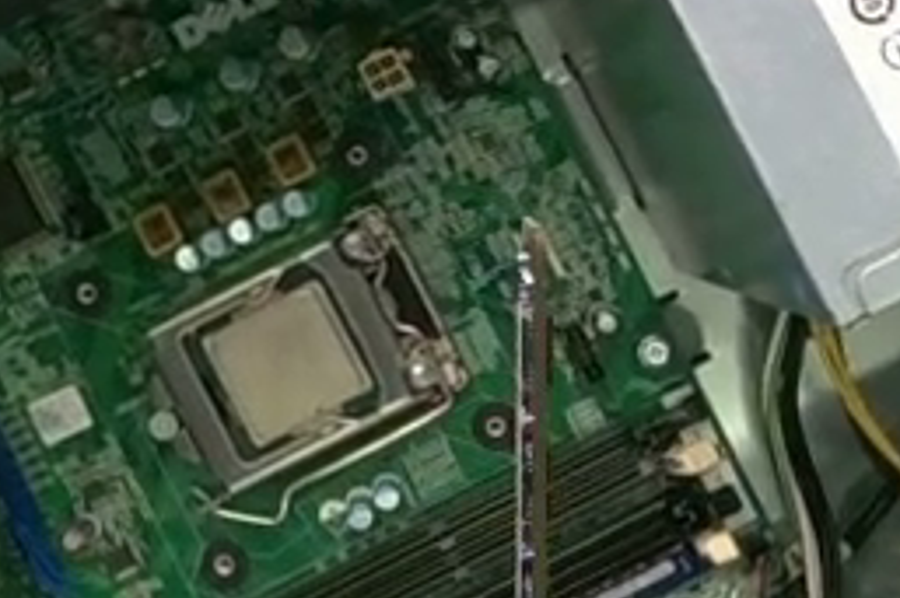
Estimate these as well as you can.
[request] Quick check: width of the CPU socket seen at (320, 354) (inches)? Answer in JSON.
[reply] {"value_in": 2.6}
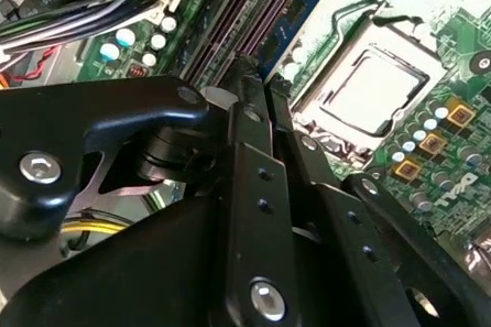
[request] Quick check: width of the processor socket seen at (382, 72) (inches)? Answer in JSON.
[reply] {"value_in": 2.2}
